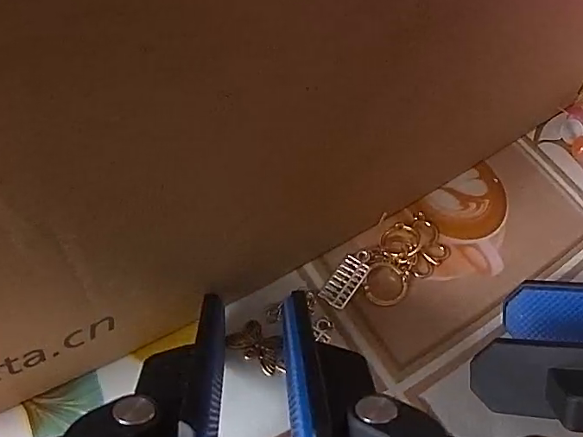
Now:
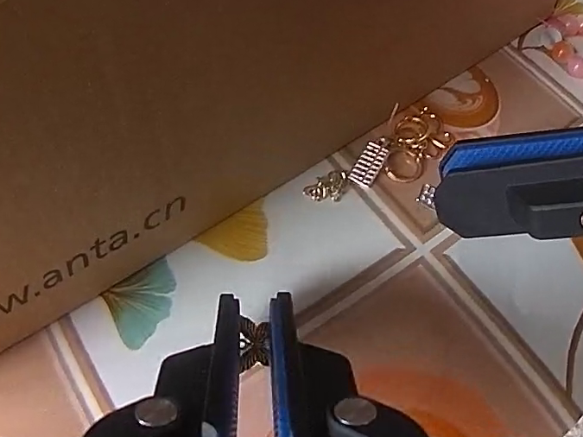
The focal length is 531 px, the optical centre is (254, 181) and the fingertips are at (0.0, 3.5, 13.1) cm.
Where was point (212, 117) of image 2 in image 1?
[144, 239]
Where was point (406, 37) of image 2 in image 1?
[403, 139]
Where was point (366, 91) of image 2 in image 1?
[348, 194]
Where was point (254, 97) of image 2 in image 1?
[199, 216]
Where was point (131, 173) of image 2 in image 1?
[41, 295]
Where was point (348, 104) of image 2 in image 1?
[325, 210]
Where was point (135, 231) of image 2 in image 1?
[53, 349]
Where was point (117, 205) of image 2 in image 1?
[28, 326]
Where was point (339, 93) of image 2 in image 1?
[314, 205]
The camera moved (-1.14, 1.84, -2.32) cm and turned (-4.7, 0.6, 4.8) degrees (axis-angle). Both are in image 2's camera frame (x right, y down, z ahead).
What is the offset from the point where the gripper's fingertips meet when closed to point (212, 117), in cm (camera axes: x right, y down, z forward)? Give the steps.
In image 1: (144, 239)
Lens distortion: small
With the camera's turn undone = (144, 239) rotated by (4.7, -0.6, -4.8) degrees = (142, 205)
Disparity in y = 205 - 117 = 88 px
Pixels from centre = 205 - 181 = 24 px
Depth = (focal length * move down - pixels from centre * move ahead) / disparity = (531 * 1.84 - 24 * (-2.32)) / 88 = (977.04 - (-55.68)) / 88 = 1032.72 / 88 = 11.7 cm
Right of the camera = (x - centre x) * depth / focal length = (212 - 254) * 11.7 / 531 = -0.9 cm
Down from the camera = (y - centre y) * depth / focal length = (117 - 181) * 11.7 / 531 = -1.4 cm
From the fingertips = (right, down, depth) - fingertips = (-0.9, -1.4, 11.7) - (0.0, 3.5, 13.1) = (-0.9, -4.9, -1.4) cm
Between the fingers? no
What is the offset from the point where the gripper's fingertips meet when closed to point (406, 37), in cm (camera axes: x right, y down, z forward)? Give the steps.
In image 1: (403, 139)
Lens distortion: too large to triangulate
Depth by eye ≈ 14.2 cm
Right of the camera ≈ 4.3 cm
Down from the camera ≈ -4.1 cm
From the fingertips = (right, down, depth) - fingertips = (4.3, -4.1, 14.2) - (0.0, 3.5, 13.1) = (4.3, -7.6, 1.1) cm
Between the fingers? no
